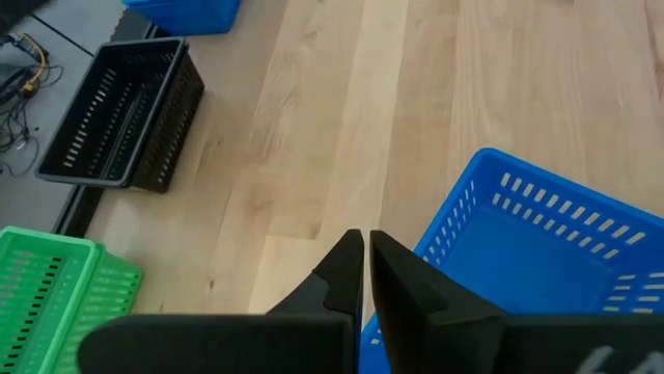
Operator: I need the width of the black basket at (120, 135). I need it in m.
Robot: The black basket at (120, 135): about 0.115m.
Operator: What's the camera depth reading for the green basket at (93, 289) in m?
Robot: Looks like 0.255m.
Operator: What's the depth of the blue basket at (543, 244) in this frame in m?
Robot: It's roughly 0.222m from the lens.
